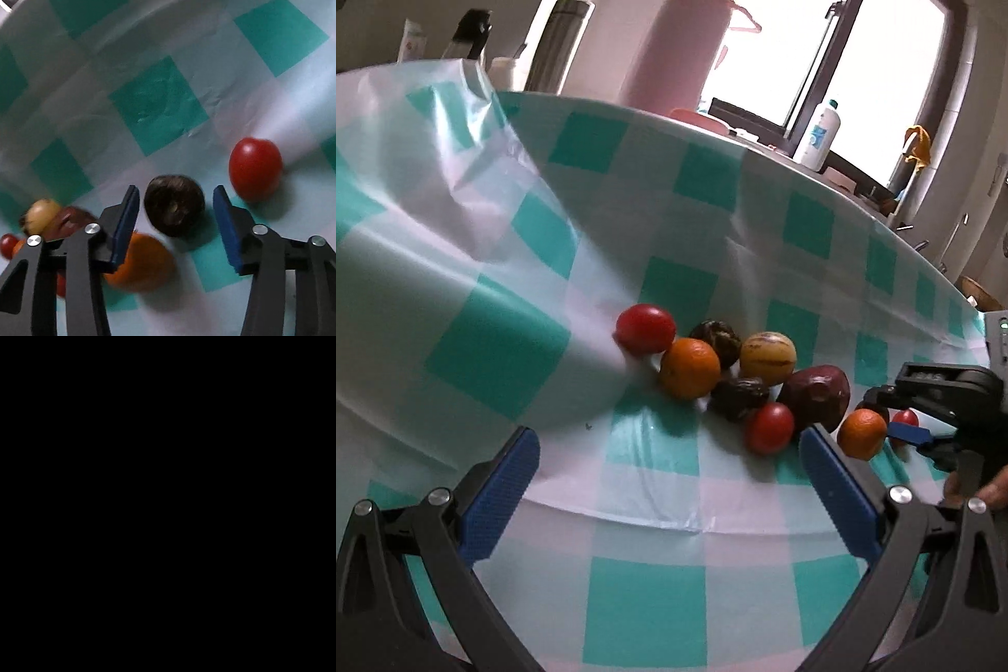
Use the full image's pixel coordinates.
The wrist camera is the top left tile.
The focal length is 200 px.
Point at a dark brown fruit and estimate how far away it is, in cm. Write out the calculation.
Position in the image: (173, 209)
Endpoints: (144, 195), (202, 215)
Span in the image = √((202 − 144)² + (215 − 195)²) = 61 px
Physical span ≈ 3.9 cm
Depth = focal length × physical span / span in the image = 200 × 3.9 / 61 = 12.8 cm
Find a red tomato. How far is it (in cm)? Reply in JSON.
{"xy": [255, 168], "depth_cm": 10.3}
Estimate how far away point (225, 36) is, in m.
0.130
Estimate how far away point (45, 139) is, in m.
0.151
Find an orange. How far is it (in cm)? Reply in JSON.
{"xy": [139, 264], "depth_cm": 9.5}
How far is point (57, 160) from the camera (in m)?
0.156
